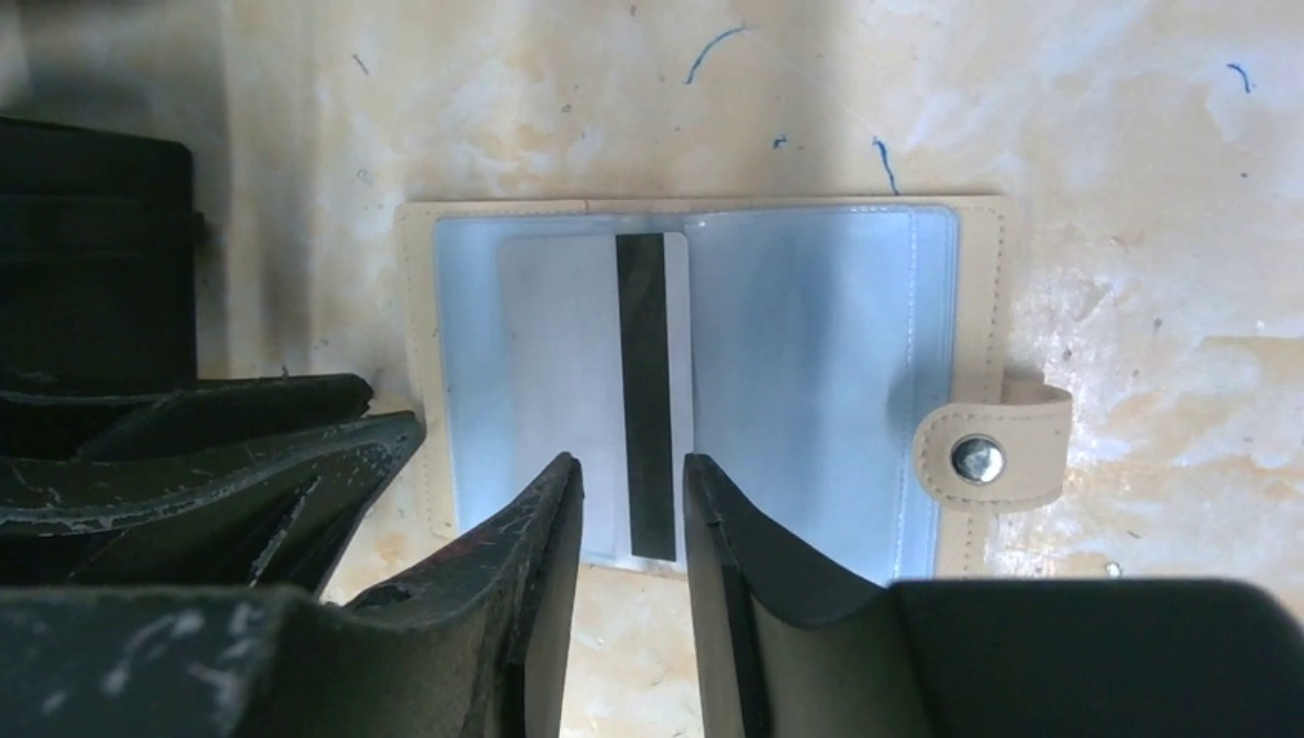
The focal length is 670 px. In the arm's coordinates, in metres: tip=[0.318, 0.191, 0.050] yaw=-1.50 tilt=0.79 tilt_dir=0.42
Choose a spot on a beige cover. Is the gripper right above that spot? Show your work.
Beige cover: pixel (1020, 414)
Going straight down, the gripper lands at: (677, 432)
Error right in the image ≈ 0.078 m
Error up in the image ≈ 0.016 m
Image right, in the arm's axes = (cos(yaw), sin(yaw)) = (cos(-1.50), sin(-1.50)) = (0.071, -0.997)
Image up, in the arm's axes = (-sin(yaw), cos(yaw)) = (0.997, 0.071)
Move = error right × image right + error up × image up = 0.078 × (0.071, -0.997) + 0.016 × (0.997, 0.071) = (0.021, -0.077) m
Goal = tip + move = (0.318, 0.191) + (0.021, -0.077) = (0.339, 0.114) m
Distance to move = √(0.021² + (-0.077)²) = 0.080 m
Lined up (within 0.02 m)? 0.080 ≥ 0.02, so no
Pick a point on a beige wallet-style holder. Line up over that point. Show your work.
Beige wallet-style holder: pixel (831, 383)
Going straight down, the gripper lands at: (677, 432)
Error right in the image ≈ 0.040 m
Error up in the image ≈ 0.016 m
Image right, in the arm's axes = (cos(yaw), sin(yaw)) = (cos(-1.50), sin(-1.50)) = (0.071, -0.997)
Image up, in the arm's axes = (-sin(yaw), cos(yaw)) = (0.997, 0.071)
Move = error right × image right + error up × image up = 0.040 × (0.071, -0.997) + 0.016 × (0.997, 0.071) = (0.019, -0.039) m
Goal = tip + move = (0.318, 0.191) + (0.019, -0.039) = (0.337, 0.152) m
Distance to move = √(0.019² + (-0.039)²) = 0.043 m
Lined up already (within 0.02 m)? 0.043 ≥ 0.02, so no
